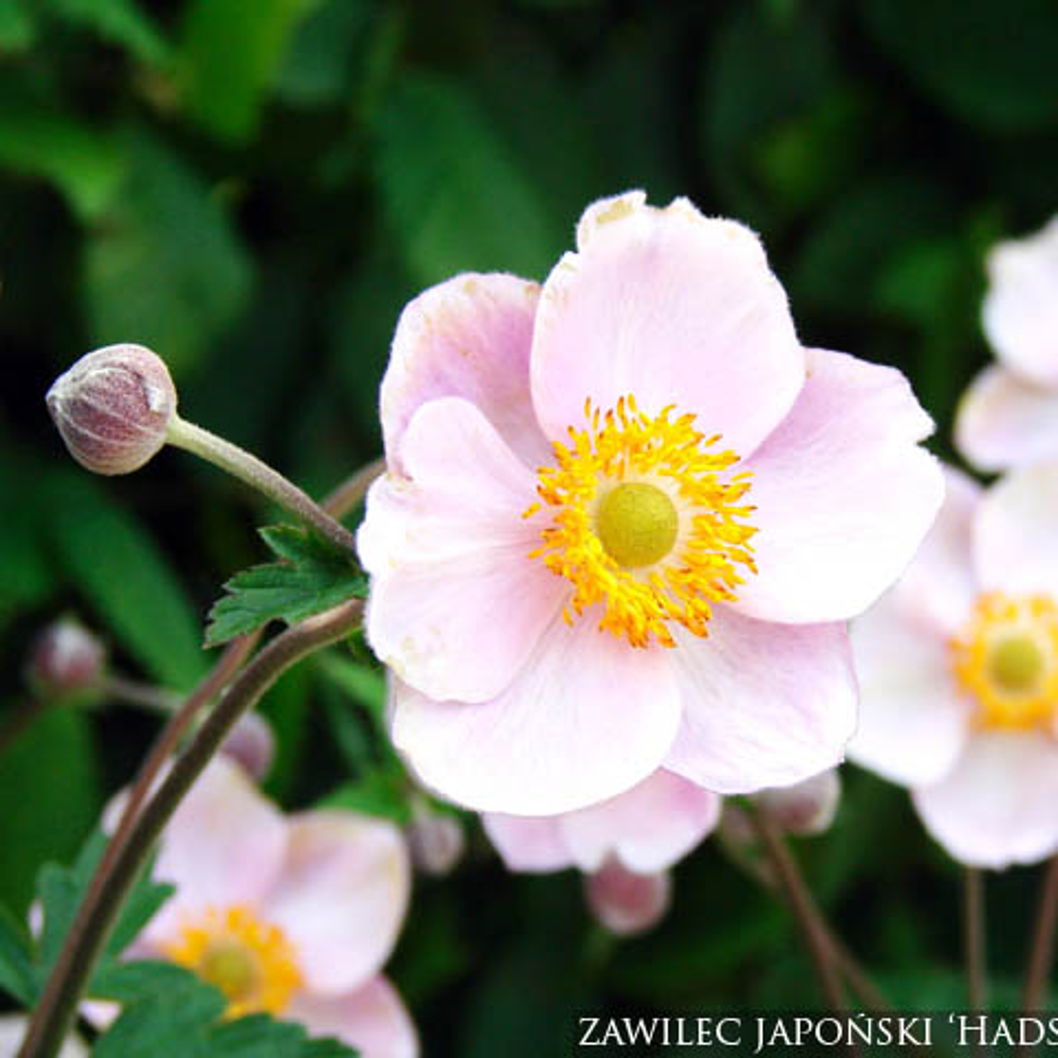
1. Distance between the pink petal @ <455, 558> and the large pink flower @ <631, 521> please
roughly 0.024 metres
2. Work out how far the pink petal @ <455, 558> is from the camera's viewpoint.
roughly 0.295 metres
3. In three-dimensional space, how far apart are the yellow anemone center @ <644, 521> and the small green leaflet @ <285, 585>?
roughly 0.049 metres
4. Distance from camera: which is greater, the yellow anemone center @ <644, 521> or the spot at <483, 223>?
the spot at <483, 223>
